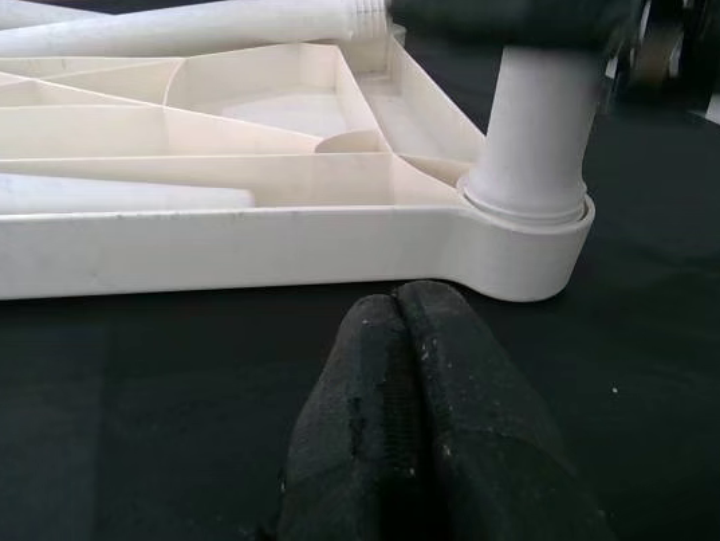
Determine the additional camera distance of the spot at column 347, row 18 over the spot at column 30, row 446. Roughly is fine.
Answer:
About 249mm further away.
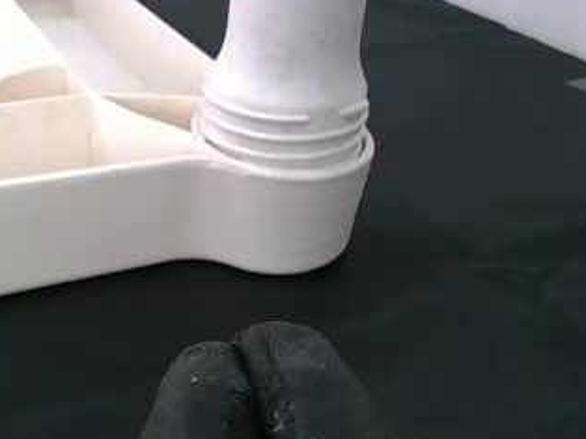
Determine the additional camera distance of the spot at column 77, row 88 over the spot at column 312, row 14. Roughly is fine.
Answer:
About 43mm further away.
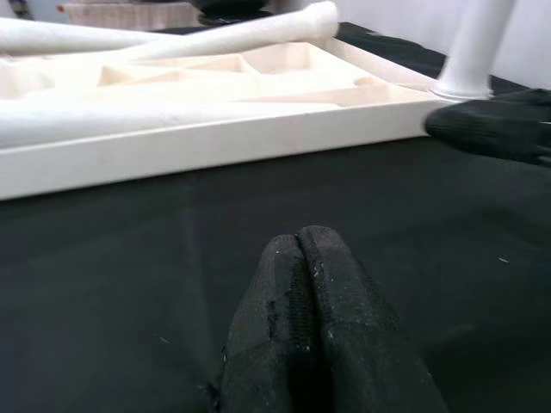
Determine the additional camera distance of the spot at column 447, row 120 over the spot at column 257, row 276. Roughly is fine.
Answer:
About 126mm further away.
